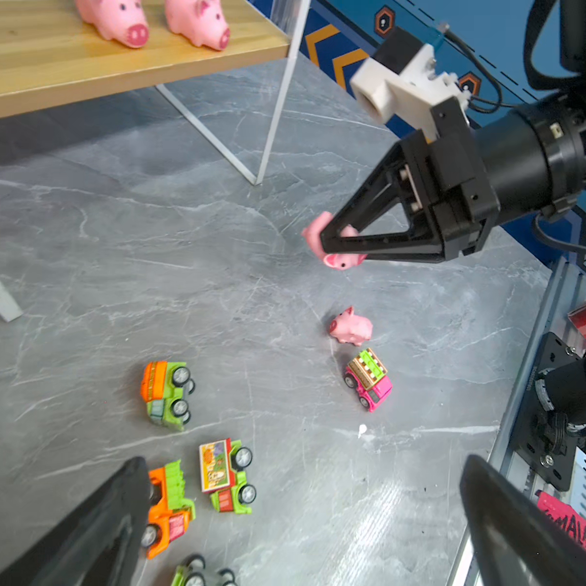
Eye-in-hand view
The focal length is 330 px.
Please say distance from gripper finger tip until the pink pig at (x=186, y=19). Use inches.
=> 10.9 in
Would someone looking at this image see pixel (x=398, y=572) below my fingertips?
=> Yes
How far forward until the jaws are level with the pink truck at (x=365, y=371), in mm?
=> 182 mm
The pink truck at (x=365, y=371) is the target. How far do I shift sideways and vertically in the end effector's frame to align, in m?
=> Right 0.054 m, down 0.118 m
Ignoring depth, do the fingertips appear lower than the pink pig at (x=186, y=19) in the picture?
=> Yes
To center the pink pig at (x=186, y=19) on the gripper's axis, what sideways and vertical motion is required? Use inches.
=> Left 3.3 in, up 5.6 in
